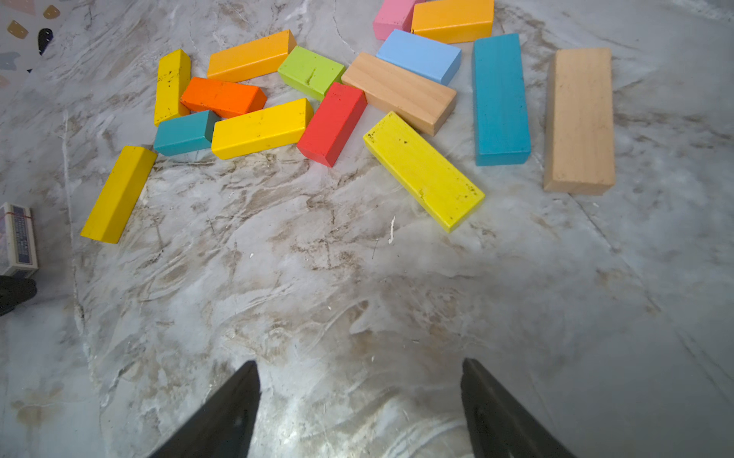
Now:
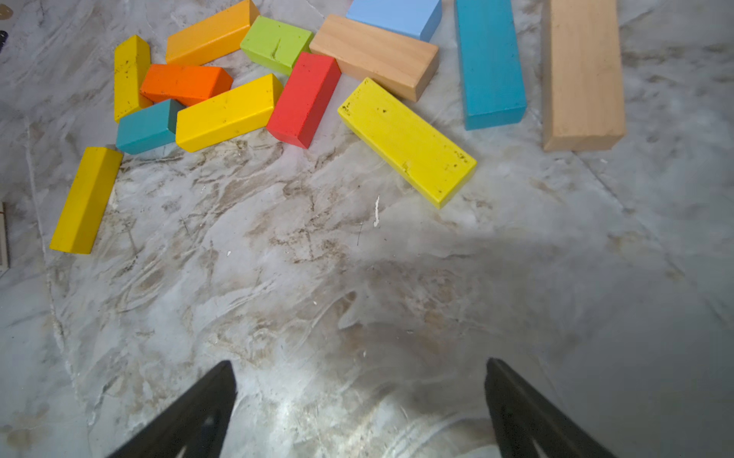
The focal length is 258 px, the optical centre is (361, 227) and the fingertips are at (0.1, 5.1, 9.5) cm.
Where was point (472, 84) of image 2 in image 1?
[484, 127]
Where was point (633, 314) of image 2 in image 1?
[615, 342]
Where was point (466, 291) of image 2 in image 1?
[468, 309]
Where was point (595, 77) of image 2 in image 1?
[590, 133]
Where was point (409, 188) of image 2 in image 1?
[422, 212]
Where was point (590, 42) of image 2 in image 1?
[588, 103]
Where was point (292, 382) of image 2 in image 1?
[303, 379]
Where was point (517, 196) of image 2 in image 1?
[518, 228]
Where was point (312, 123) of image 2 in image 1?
[339, 146]
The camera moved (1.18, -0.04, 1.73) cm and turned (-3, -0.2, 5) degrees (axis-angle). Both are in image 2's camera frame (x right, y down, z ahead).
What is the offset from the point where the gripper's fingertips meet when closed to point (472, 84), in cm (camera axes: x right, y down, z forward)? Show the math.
In image 1: (484, 127)
Lens distortion: small, but non-square pixels can throw off triangulation
Estimated depth ≈ 14.5 cm
Right of the camera ≈ 6.3 cm
Down from the camera ≈ -7.5 cm
Offset = (right, down, depth) - fingertips = (6.3, -7.5, 14.5) - (0.1, 5.1, 9.5) = (6.2, -12.6, 5.0) cm
Between the fingers? no
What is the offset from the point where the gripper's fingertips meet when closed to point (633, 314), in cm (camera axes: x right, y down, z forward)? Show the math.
In image 1: (615, 342)
Lens distortion: small
Corrected for the turn = (615, 342) rotated by (3, 0.2, -5) degrees = (620, 305)
Parallax in x = 620 - 633 = -13 px
Pixels from centre = 620 - 361 = 259 px
Depth = (focal length · move right - pixels from centre · move ahead) / parallax = (258 · 1.18 - 259 · 1.73) / (-13) = (304.44 - 448.07) / (-13) = -143.63 / (-13) = 11.0 cm
Right of the camera ≈ 11.6 cm
Down from the camera ≈ 3.5 cm
Offset = (right, down, depth) - fingertips = (11.6, 3.5, 11.0) - (0.1, 5.1, 9.5) = (11.5, -1.6, 1.5) cm
Between the fingers? no
